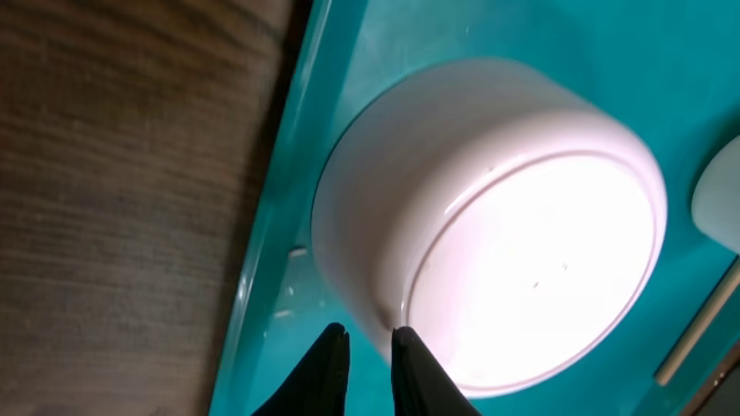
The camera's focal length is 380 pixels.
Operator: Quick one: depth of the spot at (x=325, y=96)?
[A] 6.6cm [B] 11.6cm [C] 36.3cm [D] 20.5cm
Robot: B
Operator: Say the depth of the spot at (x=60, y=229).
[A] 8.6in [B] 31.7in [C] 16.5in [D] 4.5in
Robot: D
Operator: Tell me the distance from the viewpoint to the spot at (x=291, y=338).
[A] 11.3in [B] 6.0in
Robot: B
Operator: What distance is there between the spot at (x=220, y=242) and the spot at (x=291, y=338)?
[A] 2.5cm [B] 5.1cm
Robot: B
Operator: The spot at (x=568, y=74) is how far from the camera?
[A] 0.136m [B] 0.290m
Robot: A
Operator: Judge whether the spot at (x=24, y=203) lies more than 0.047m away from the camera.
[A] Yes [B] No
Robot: A
